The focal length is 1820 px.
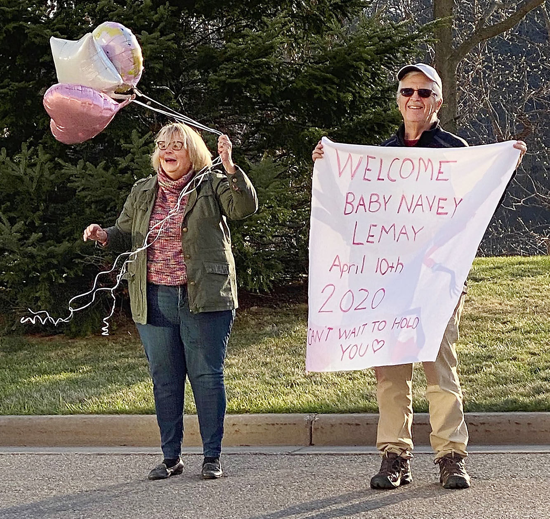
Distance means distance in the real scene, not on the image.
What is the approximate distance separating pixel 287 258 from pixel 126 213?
1174 cm

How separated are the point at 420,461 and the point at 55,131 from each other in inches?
114

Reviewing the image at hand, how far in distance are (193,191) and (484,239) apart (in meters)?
44.3

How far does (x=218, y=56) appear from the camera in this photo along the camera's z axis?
1927cm

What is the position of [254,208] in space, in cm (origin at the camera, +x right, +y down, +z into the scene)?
(-11, -27, 970)

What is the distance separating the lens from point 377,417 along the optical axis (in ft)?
39.8

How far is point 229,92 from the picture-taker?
19437mm

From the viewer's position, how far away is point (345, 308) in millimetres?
9297

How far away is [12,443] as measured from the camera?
12992 mm

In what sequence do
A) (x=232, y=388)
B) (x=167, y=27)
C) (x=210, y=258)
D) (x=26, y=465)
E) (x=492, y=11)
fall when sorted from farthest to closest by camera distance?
1. (x=492, y=11)
2. (x=167, y=27)
3. (x=232, y=388)
4. (x=26, y=465)
5. (x=210, y=258)

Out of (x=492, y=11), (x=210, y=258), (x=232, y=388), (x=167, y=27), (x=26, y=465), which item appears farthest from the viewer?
(x=492, y=11)

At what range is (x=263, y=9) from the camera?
68.3 ft

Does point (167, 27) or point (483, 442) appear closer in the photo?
point (483, 442)

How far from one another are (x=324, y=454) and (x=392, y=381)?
223 centimetres

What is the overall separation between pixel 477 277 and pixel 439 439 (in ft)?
51.7

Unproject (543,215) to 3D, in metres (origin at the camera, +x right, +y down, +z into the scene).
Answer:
(8.65, -1.41, 58.56)

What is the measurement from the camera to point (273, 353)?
672 inches

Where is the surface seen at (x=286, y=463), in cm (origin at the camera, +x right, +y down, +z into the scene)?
(7, 124, 1105)

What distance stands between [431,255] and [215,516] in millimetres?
1756

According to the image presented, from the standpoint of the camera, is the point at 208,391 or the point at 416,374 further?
the point at 416,374

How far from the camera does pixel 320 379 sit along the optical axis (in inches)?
576

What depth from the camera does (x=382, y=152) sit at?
30.9ft

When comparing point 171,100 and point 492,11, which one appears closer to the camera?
point 171,100
